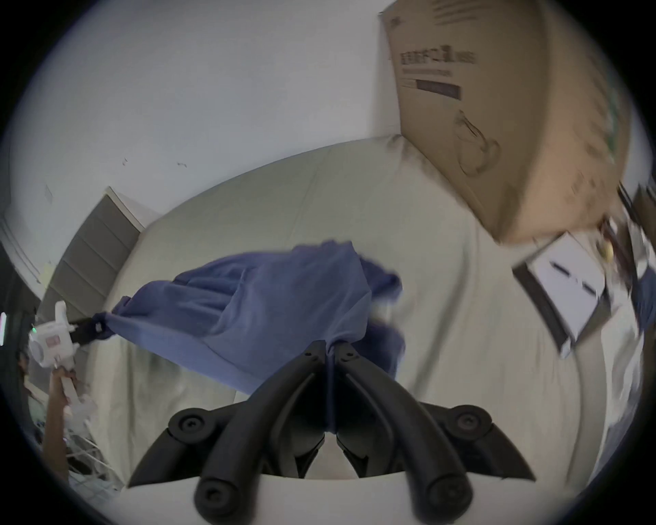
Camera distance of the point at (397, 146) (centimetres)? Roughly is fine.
53 centimetres.
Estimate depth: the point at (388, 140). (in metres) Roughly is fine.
It's roughly 0.58 metres from the lens.
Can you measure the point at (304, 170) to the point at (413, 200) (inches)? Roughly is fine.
14 inches or so.
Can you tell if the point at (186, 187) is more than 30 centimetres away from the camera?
yes
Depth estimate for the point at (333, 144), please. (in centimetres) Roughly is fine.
Depth: 65 centimetres.
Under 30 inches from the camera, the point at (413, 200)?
yes
